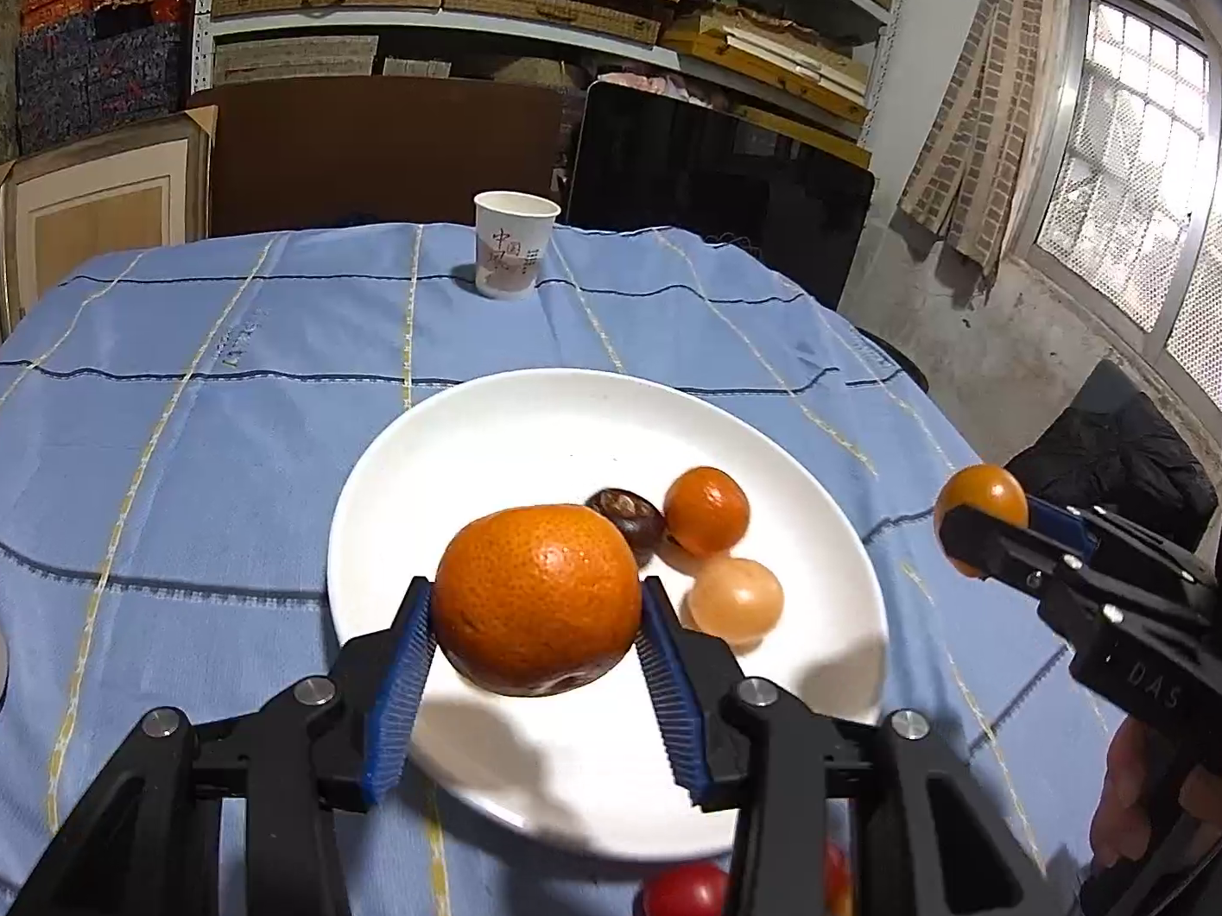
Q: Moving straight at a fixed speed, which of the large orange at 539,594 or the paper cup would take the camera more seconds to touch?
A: The paper cup.
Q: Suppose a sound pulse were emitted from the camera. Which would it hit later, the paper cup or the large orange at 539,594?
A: The paper cup.
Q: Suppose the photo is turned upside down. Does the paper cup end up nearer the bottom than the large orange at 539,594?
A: Yes.
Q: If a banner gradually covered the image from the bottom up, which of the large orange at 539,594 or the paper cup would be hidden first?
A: The large orange.
